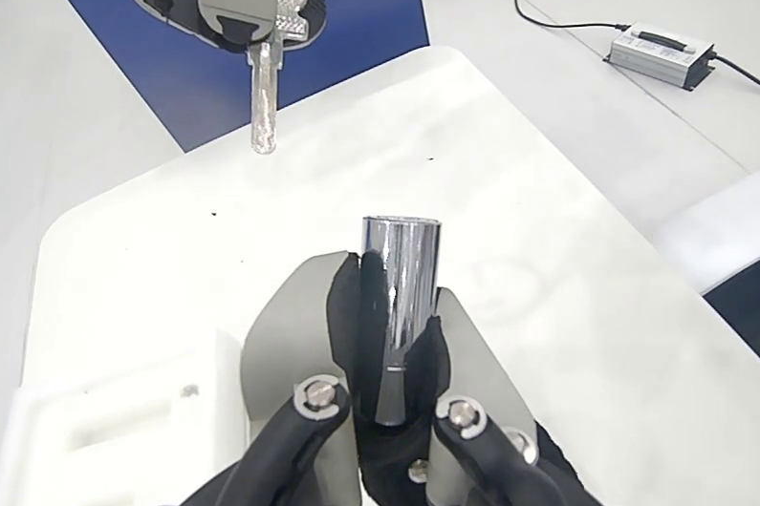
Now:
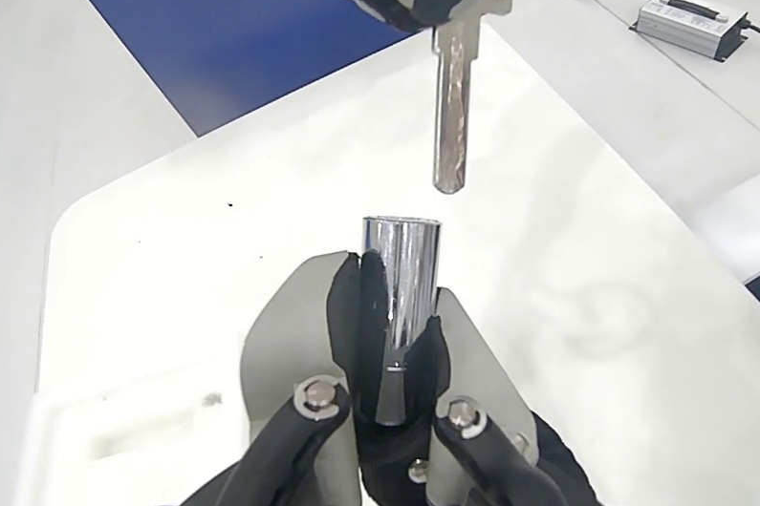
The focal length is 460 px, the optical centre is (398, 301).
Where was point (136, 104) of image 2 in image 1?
[128, 127]
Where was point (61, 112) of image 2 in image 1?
[54, 134]
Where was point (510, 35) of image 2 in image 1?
[485, 66]
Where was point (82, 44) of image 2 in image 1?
[77, 69]
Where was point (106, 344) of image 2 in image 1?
[90, 344]
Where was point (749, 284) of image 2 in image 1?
[706, 295]
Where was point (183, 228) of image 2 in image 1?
[168, 236]
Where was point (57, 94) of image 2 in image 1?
[50, 118]
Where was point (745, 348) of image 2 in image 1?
[690, 338]
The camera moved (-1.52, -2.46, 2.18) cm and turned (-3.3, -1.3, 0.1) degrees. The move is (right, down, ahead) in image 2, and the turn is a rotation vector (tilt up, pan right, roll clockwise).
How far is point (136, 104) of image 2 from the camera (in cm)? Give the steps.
Match in image 1: (128, 127)
Lens distortion: small
Corrected for the turn = (128, 127) rotated by (3.3, 1.3, -0.1) degrees = (135, 99)
Disparity in y = 99 − 104 = -5 px, too small to triangulate
Depth ≈ 179.6 cm
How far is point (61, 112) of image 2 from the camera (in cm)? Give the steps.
Match in image 1: (54, 134)
Lens distortion: too large to triangulate
Depth ≈ 193.5 cm
